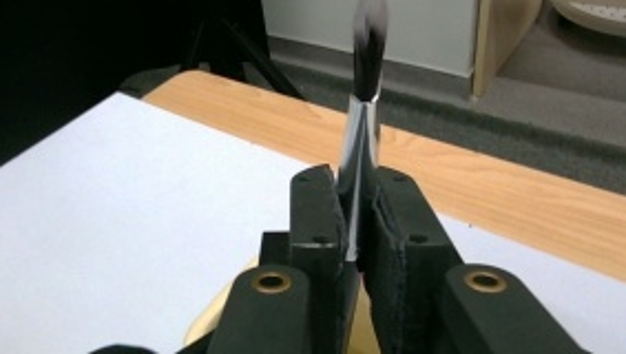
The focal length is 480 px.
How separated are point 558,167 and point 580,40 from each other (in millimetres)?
664

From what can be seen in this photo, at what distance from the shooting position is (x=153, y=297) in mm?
316

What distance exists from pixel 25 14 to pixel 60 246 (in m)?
0.77

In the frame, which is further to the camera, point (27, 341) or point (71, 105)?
point (71, 105)

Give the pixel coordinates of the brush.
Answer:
(366, 54)

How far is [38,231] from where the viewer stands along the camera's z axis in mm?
381

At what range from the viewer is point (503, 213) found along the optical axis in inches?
13.94

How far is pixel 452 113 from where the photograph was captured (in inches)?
56.13

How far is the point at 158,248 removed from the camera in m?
0.35

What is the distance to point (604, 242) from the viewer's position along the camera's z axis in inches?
12.79

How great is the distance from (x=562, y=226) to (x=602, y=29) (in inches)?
57.91

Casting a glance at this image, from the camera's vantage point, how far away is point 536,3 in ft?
5.52

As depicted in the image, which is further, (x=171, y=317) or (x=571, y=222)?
(x=571, y=222)

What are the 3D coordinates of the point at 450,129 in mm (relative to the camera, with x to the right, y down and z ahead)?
(390, -136, 1377)

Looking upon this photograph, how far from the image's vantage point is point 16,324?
314 millimetres

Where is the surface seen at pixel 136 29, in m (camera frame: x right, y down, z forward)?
(-0.432, -0.359, 1.164)

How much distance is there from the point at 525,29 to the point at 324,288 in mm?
1822

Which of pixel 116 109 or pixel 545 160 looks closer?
pixel 116 109
